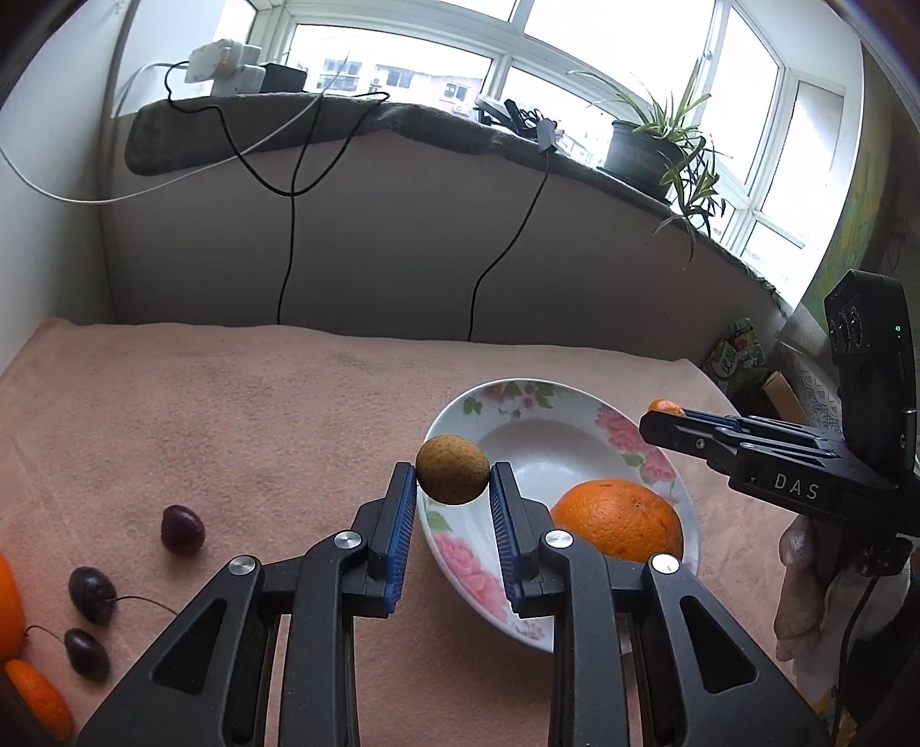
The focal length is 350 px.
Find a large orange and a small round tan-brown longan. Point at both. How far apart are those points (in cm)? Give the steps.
Large orange: at (621, 517), depth ≈ 13.0 cm
Small round tan-brown longan: at (452, 468), depth ≈ 11.2 cm
Offset in the image plane ≈ 7.7 cm
Depth offset = 13.0 - 11.2 = 1.8 cm
Distance = √(offset in the image plane² + depth offset²) = √(7.7² + 1.8²) = 7.9 cm
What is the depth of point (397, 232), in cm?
36.0
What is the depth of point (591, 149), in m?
1.035
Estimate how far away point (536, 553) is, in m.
0.073
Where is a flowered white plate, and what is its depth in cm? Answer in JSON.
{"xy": [557, 434], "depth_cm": 23.1}
